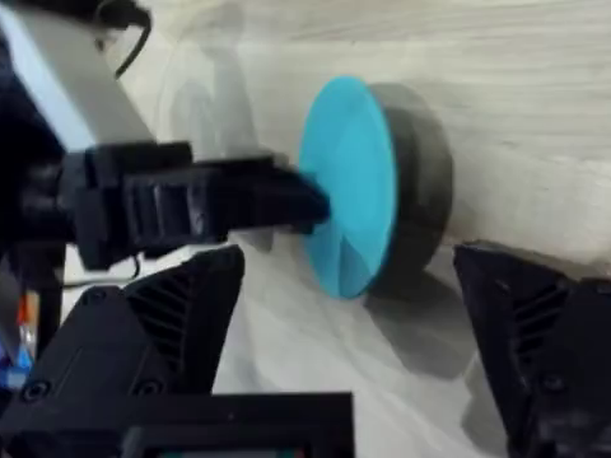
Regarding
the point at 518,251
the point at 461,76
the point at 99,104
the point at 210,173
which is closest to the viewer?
the point at 518,251

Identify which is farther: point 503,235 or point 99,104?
point 99,104

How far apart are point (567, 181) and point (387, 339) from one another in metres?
0.122

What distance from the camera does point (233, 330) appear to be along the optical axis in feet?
1.203

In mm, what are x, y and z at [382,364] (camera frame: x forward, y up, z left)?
(252, -74, -42)

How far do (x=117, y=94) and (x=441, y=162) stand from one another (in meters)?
0.207

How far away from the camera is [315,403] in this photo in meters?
0.106

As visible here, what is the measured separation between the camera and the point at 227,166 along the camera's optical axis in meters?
0.296

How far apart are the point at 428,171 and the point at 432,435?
13.2 cm

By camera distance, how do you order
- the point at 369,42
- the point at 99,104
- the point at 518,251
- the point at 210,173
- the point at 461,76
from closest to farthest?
the point at 518,251 → the point at 461,76 → the point at 210,173 → the point at 369,42 → the point at 99,104

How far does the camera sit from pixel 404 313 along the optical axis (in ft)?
0.790

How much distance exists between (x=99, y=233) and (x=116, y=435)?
164 millimetres

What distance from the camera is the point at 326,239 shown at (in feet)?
0.867

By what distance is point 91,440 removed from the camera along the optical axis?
11.0 centimetres

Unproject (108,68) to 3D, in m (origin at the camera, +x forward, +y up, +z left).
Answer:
(0.313, 0.105, 0.127)

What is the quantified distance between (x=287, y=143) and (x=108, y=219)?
0.122m

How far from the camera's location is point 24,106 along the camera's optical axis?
29.4 centimetres

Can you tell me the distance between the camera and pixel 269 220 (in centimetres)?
25.3

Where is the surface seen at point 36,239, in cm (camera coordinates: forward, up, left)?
(30.4, -0.7, 16.6)

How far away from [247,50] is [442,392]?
274mm

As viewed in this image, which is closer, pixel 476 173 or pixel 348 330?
pixel 476 173

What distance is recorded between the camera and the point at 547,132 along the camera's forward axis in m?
0.184

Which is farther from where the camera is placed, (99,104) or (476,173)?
(99,104)
